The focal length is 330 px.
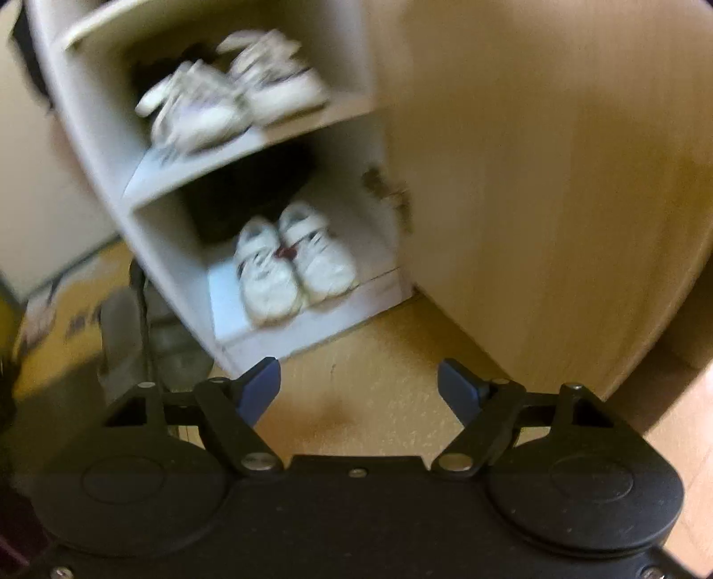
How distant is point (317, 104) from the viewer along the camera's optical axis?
25.3 cm

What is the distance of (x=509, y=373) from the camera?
0.29 m

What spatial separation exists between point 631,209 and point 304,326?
390mm

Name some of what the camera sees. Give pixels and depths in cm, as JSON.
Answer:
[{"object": "strap sneakers", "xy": [291, 267], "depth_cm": 41.0}]

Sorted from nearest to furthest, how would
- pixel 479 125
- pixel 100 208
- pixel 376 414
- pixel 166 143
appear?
pixel 479 125
pixel 166 143
pixel 376 414
pixel 100 208

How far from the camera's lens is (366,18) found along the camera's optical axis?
207 mm

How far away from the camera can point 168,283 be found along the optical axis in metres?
0.31

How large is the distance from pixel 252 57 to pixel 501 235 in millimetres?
279

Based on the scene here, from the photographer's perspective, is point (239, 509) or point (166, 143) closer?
point (239, 509)

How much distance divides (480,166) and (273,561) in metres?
0.23

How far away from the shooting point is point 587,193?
137 millimetres

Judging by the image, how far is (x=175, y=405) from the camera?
0.263 ft

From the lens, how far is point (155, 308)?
0.42m

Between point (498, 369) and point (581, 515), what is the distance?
14.89 inches

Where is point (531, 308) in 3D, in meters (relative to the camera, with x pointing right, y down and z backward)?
(0.128, 0.012, -0.224)

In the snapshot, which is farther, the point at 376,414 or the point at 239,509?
the point at 376,414

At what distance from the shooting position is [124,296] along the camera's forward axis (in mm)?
441

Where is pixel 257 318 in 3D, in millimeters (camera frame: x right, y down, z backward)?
(-125, 31, -387)
